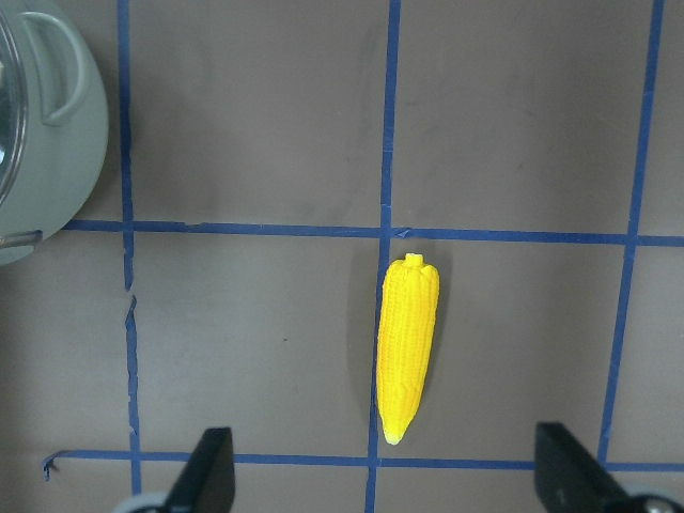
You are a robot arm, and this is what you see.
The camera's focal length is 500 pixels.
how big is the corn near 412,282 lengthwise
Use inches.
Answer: Around 7.2 in, longest side.
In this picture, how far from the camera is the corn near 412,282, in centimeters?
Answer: Around 43.2 cm.
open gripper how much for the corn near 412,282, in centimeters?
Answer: Maybe 4.6 cm.
